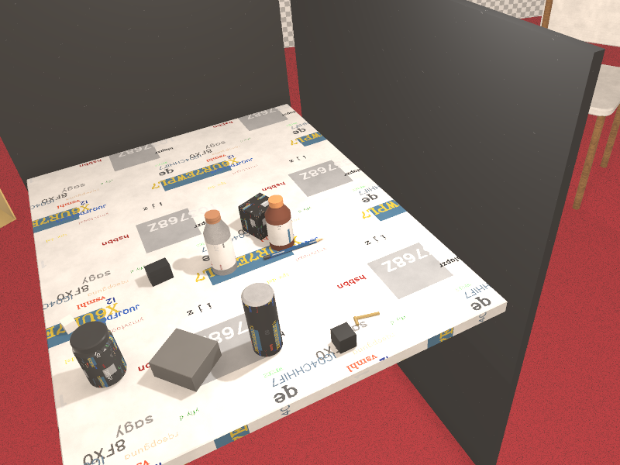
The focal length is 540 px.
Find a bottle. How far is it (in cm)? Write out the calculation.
Position in the image: (219, 244)
Endpoints: (206, 245), (231, 239)
Size in pixels = √((231 - 206)² + (245 - 239)²) = 26 px
True size ≈ 4.9 cm
Distance = focal length × true size / size in pixels = 540 × 4.9 / 26 = 101.8 cm
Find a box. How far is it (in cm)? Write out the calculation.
Position in the image: (254, 215)
Endpoints: (252, 234), (253, 196)
Size in pixels = √((253 - 252)² + (234 - 196)²) = 38 px
True size ≈ 8.5 cm
Distance = focal length × true size / size in pixels = 540 × 8.5 / 38 = 120.8 cm
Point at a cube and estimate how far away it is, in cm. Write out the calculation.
Position in the image: (343, 337)
Endpoints: (338, 326), (349, 349)
Size in pixels = √((349 - 338)² + (349 - 326)²) = 25 px
True size ≈ 4.3 cm
Distance = focal length × true size / size in pixels = 540 × 4.3 / 25 = 92.9 cm
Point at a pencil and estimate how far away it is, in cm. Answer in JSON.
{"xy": [291, 249], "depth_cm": 113.9}
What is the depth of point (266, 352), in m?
0.919
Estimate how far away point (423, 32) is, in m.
1.029
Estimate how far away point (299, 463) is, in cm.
151.4
